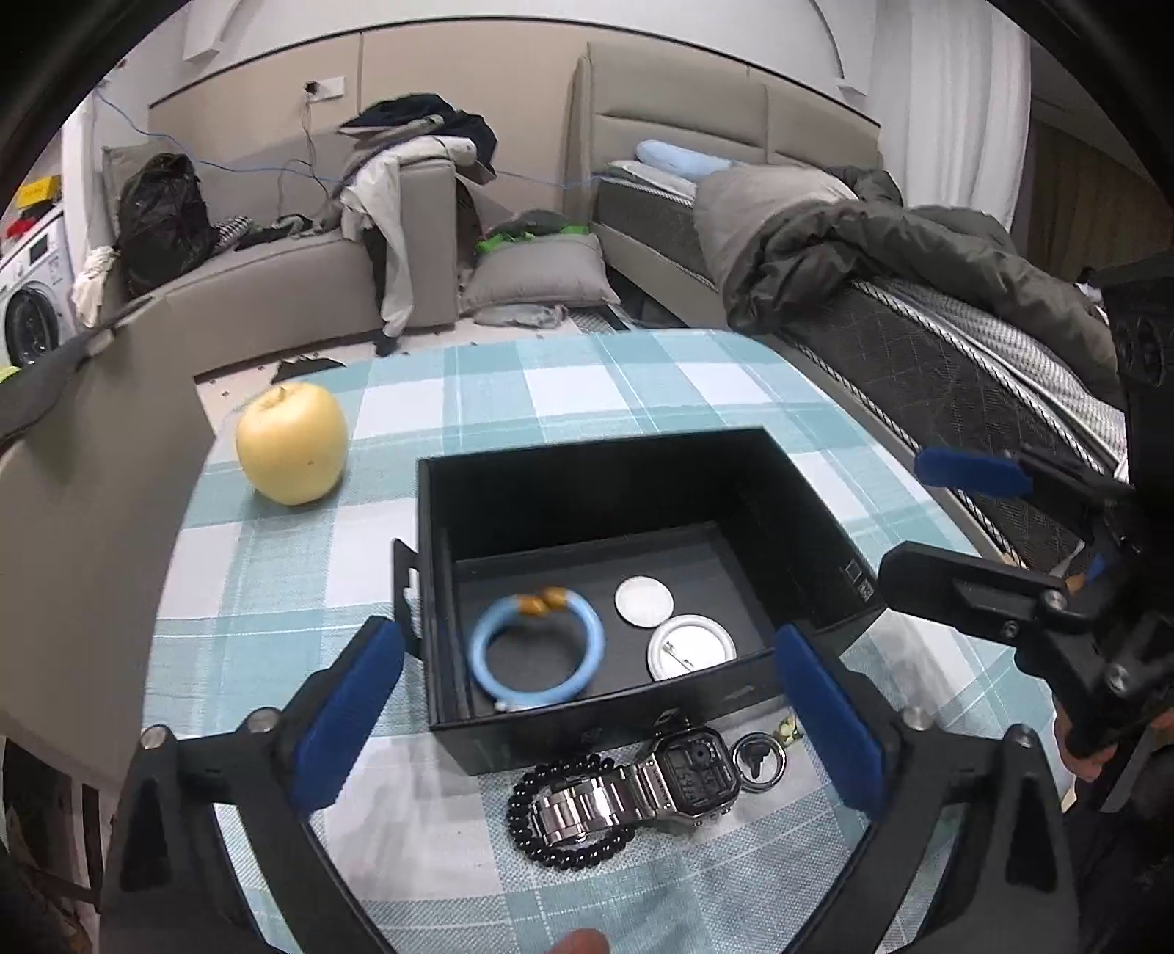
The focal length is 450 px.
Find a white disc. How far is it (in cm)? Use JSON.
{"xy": [644, 599], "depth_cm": 22.4}
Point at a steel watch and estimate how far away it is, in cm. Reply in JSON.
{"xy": [646, 786], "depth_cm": 14.3}
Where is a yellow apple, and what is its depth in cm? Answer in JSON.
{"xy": [292, 452], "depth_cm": 21.4}
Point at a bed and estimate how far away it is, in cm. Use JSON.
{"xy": [954, 351], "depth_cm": 45.0}
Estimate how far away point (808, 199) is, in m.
0.659
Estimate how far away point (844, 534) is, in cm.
17.4
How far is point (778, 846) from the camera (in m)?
0.138
